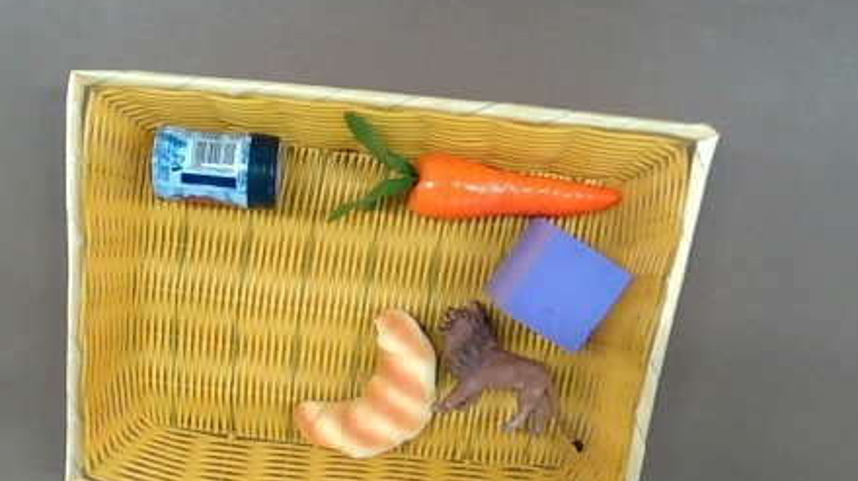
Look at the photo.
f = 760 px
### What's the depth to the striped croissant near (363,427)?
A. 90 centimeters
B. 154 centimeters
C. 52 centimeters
C

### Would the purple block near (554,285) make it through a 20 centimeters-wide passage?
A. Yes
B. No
A

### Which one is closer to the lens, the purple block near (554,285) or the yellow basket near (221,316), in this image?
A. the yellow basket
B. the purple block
B

